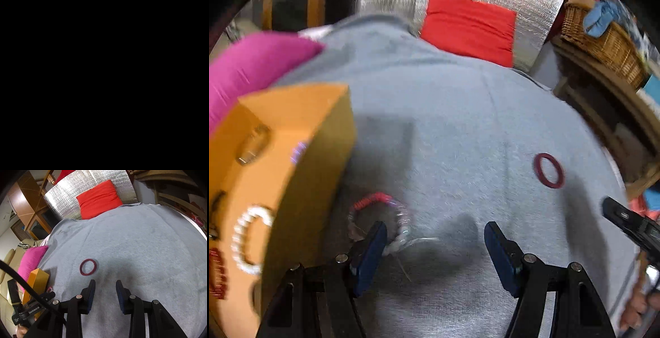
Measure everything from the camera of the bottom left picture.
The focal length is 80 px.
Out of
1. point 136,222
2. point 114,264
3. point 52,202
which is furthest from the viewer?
point 52,202

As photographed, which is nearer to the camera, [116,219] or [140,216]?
[140,216]

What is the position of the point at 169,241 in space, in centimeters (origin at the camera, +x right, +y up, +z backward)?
(17.1, 5.2, -15.5)

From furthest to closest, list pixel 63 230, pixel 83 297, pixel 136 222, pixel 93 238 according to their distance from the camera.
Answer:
pixel 63 230
pixel 93 238
pixel 136 222
pixel 83 297

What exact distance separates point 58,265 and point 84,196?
2.425 feet

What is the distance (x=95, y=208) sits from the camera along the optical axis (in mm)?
579

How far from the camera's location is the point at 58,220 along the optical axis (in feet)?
2.86

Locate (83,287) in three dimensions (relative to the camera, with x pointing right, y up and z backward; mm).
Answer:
(-51, -64, -183)

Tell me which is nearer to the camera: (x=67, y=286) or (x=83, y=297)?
(x=83, y=297)

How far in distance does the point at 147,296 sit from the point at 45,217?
118.1 centimetres

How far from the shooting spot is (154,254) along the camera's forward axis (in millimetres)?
158

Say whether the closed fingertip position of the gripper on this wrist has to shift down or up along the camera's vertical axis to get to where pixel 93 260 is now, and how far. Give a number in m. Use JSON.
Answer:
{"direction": "up", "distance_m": 0.038}

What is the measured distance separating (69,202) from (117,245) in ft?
3.02

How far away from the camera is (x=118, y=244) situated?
221 mm

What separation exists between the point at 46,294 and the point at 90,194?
85.3 cm

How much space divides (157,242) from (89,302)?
0.20 m

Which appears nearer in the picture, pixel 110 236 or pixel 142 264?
pixel 142 264

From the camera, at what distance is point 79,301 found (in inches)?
2.70

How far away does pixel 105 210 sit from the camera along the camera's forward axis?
0.56 m

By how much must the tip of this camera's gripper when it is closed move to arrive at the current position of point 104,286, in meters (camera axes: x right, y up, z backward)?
(-0.002, -0.018, -0.034)

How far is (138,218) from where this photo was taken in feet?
0.88

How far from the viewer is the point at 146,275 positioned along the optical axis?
141mm

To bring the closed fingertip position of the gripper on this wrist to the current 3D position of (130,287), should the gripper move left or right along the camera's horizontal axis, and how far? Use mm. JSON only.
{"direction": "right", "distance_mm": 49}

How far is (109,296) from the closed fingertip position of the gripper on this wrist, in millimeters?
39

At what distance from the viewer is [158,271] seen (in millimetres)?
133

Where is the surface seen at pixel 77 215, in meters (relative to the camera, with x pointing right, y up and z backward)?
(-0.346, 0.571, -0.853)

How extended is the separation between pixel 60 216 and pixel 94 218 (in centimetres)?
67.1
